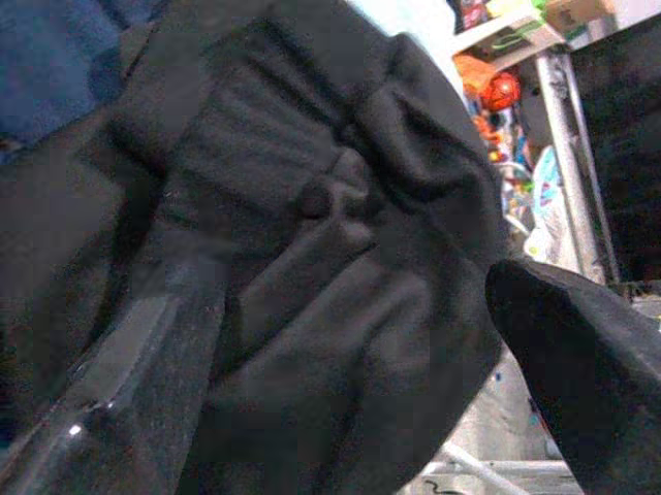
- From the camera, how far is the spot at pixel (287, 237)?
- The spot at pixel (287, 237) sits about 0.145m away.
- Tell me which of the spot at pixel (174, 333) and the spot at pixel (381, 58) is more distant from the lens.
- The spot at pixel (381, 58) sits farther back.
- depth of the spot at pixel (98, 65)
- Estimated at 0.166m.
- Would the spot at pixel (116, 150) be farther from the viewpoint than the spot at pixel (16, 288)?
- yes
